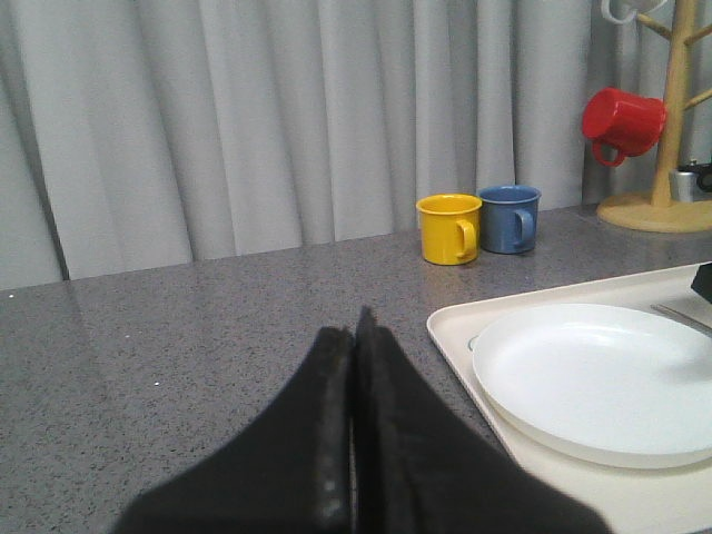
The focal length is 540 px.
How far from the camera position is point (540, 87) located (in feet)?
2.49

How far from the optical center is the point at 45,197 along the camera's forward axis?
688 millimetres

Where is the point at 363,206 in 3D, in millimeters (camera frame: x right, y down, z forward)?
(9, -51, 765)

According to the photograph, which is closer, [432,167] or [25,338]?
[25,338]

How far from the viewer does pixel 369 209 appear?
0.77m

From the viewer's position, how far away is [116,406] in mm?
442

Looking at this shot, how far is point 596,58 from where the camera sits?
0.77 metres

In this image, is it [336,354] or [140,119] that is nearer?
[336,354]

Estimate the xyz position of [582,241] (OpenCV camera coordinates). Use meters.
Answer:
(0.286, 0.000, 0.695)

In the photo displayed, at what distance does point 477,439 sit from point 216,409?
1.285 feet

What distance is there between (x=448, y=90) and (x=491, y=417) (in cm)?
48.6

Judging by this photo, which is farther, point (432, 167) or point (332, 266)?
point (432, 167)

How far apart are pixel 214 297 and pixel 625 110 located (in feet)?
1.78

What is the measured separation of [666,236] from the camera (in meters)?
0.69

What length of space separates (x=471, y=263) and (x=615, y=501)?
1.207 ft

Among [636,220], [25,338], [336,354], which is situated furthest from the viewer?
[636,220]

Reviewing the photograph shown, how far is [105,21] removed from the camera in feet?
2.03

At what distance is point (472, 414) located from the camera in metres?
0.40

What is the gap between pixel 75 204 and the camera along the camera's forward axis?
67.4 centimetres

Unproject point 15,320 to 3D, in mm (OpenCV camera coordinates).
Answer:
(-380, 87, 611)

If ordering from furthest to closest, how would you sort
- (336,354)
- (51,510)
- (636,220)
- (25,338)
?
(636,220)
(25,338)
(51,510)
(336,354)

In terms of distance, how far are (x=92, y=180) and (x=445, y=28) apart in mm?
480

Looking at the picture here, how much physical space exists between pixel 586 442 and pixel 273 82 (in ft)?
1.74
